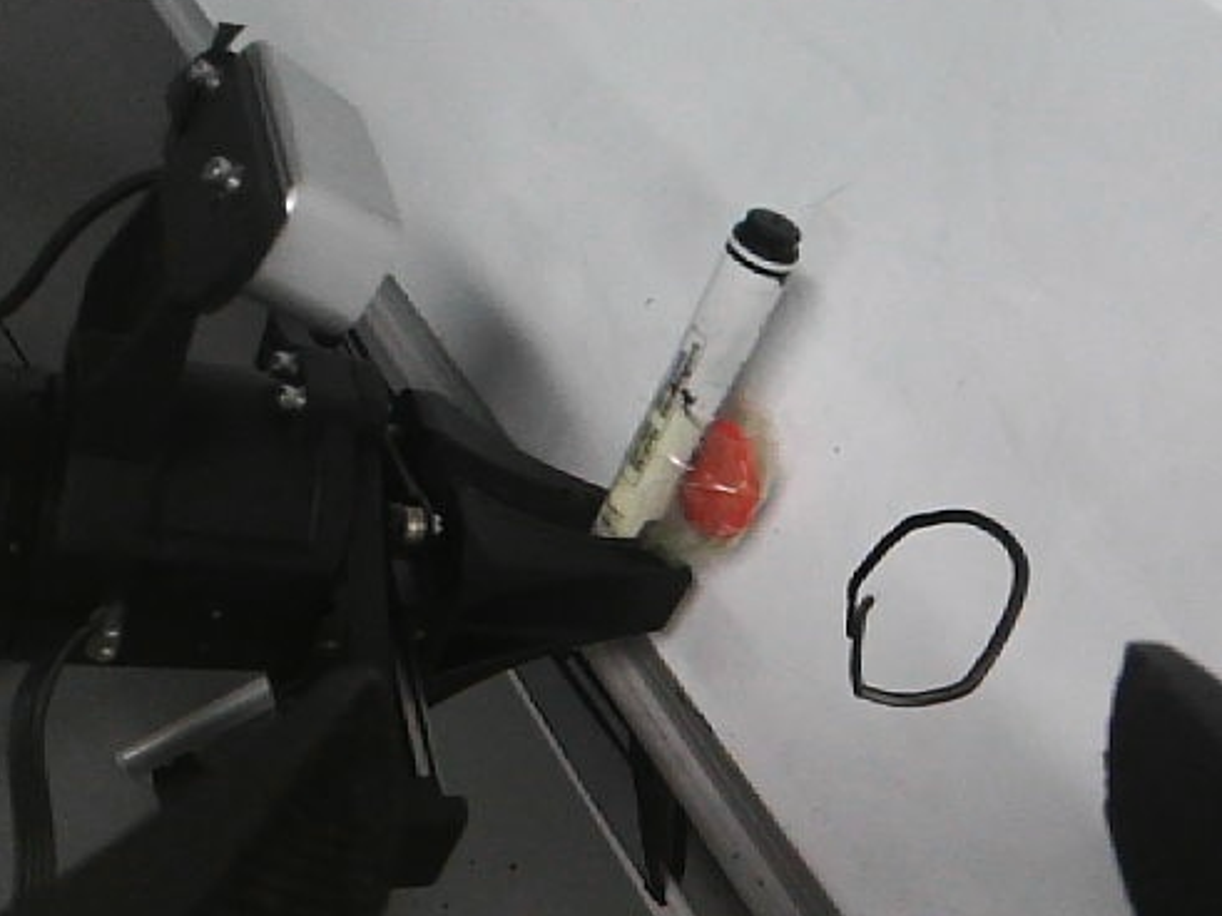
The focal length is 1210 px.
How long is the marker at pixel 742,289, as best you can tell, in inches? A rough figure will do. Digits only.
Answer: 3
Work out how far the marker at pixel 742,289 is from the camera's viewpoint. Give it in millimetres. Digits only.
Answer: 256
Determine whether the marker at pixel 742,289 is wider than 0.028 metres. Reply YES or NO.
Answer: NO
